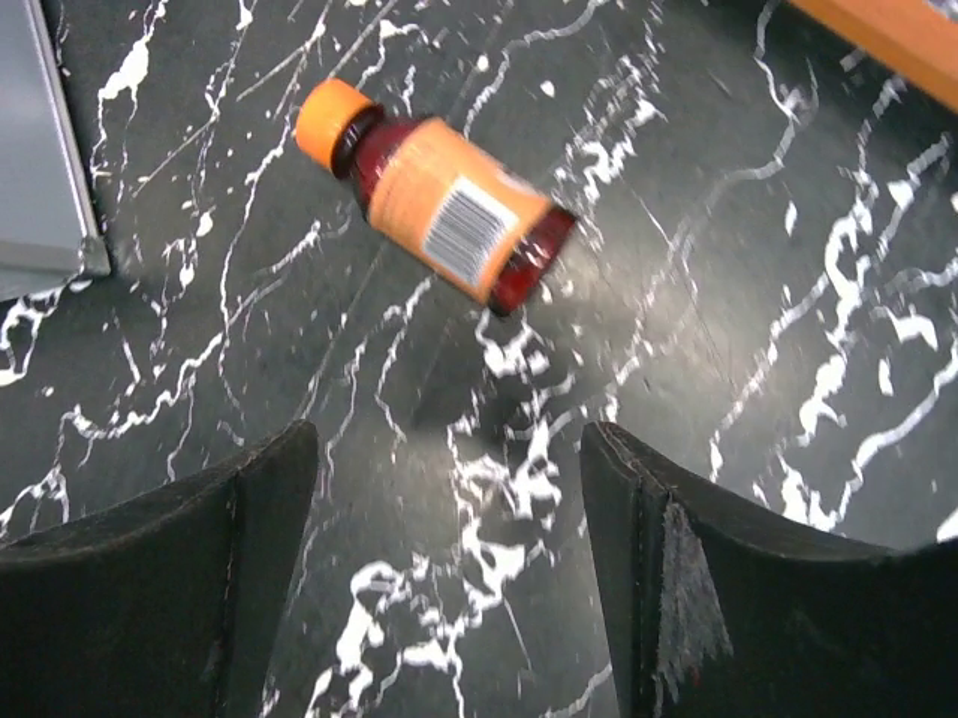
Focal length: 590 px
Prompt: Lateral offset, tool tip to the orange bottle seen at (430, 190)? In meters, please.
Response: left 0.006

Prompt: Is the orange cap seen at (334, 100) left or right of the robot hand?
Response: left

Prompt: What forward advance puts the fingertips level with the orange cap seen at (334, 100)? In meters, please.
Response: 0.111

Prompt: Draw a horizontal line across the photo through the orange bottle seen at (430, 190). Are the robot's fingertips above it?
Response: no

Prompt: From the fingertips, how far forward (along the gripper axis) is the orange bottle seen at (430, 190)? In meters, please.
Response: 0.078

